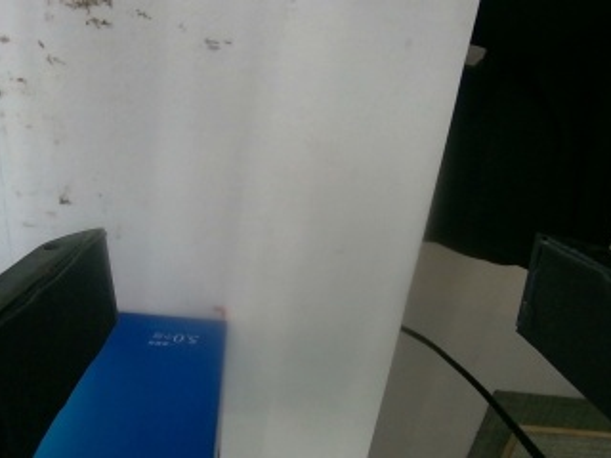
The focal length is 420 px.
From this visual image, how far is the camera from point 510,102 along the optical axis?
16.91 inches

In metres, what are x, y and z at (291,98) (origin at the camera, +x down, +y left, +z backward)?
(-0.085, 0.010, -0.269)

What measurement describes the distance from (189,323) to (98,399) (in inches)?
3.61

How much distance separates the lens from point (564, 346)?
8.4 centimetres

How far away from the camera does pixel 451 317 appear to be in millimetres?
1169

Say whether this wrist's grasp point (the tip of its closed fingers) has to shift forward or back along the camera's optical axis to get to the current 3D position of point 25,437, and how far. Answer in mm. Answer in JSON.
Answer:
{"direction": "back", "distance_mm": 52}

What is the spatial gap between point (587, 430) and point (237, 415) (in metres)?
1.449

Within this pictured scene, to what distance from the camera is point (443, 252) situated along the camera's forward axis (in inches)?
42.82

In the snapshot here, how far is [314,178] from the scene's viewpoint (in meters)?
0.289

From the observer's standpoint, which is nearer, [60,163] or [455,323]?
[60,163]

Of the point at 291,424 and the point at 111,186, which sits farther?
the point at 291,424

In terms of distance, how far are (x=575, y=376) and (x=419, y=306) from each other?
109.9 cm

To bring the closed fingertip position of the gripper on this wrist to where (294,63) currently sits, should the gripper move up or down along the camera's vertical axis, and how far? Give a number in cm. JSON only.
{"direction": "up", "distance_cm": 11.2}

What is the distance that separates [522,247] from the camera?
0.470 m

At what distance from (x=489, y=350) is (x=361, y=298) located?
1063 mm

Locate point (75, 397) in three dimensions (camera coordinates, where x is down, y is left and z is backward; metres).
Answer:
(0.094, 0.128, -0.220)

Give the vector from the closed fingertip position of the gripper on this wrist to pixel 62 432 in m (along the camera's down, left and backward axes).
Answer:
(0.095, 0.124, -0.085)

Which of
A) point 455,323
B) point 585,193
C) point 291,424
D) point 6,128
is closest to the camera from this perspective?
point 6,128

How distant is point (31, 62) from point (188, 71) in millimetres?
95

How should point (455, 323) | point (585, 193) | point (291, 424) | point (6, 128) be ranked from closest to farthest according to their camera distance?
point (6, 128) < point (291, 424) < point (585, 193) < point (455, 323)

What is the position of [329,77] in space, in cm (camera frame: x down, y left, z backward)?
(-9.8, -1.5, -26.8)

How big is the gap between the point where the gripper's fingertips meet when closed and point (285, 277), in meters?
0.202

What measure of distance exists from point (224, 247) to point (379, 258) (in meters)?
0.116

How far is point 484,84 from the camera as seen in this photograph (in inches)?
17.63

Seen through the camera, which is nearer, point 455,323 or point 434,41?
point 434,41

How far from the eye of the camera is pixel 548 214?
0.436 meters

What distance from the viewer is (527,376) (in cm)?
127.5
